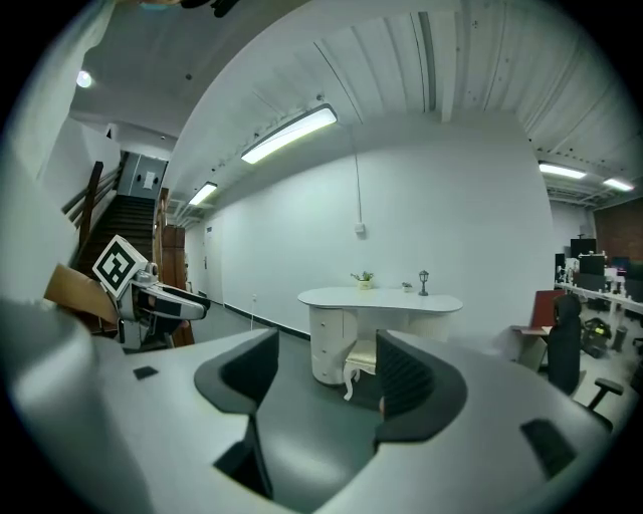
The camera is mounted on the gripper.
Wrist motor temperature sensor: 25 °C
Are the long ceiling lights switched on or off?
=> The ceiling lights are switched on.
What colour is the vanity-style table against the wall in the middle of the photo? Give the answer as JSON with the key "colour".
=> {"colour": "white"}
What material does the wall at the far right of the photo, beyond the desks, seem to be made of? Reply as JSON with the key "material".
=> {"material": "brick"}
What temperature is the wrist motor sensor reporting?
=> The wrist motor sensor is reporting 25 °C.
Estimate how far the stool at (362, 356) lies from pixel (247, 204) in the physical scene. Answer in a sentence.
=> The distance is about 2.85 meters.
